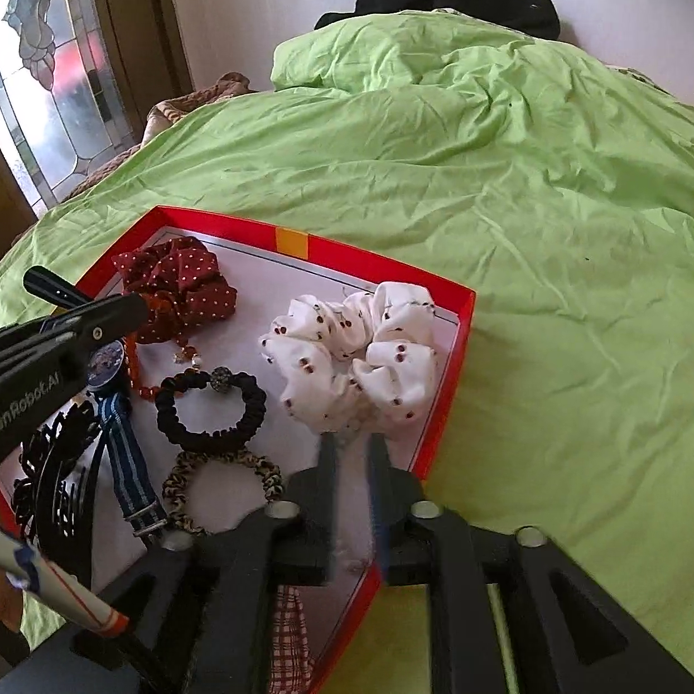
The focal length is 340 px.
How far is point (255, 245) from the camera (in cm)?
23.8
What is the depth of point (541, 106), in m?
0.266
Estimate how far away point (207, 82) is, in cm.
75.0
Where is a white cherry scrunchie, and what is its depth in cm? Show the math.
Pixel: (380, 332)
Endpoints: (267, 360), (435, 354)
Span in pixels = √((435 − 267)² + (360 − 354)²) = 168 px
Physical span ≈ 7.6 cm
Distance from the camera = focal length × physical span ÷ span in pixels = 340 × 7.6 ÷ 168 = 15.4 cm
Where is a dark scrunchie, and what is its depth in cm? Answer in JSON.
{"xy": [221, 443], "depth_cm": 14.8}
